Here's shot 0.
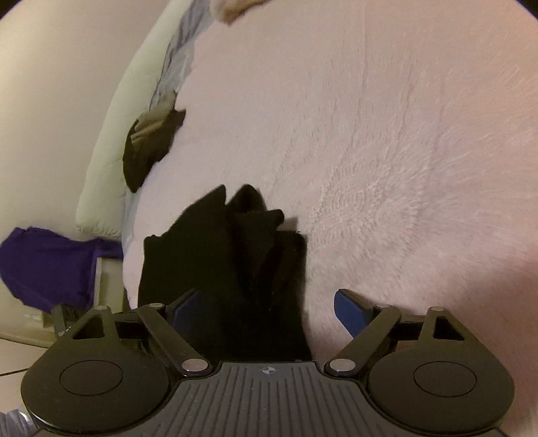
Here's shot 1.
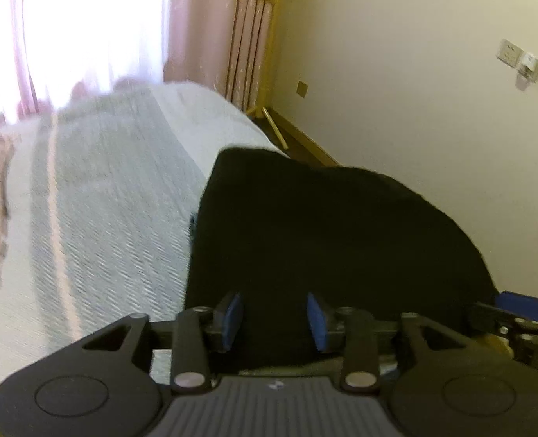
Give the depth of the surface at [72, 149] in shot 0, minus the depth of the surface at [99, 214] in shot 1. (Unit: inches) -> 18.6 inches
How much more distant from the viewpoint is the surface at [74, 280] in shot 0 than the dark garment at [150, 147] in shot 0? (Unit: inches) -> 10.8 inches
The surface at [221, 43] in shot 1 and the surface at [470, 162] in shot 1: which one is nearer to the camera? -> the surface at [470, 162] in shot 1
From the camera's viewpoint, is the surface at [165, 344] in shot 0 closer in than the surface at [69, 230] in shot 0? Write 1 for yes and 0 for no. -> 1
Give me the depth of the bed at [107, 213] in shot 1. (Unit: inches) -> 18.6 inches
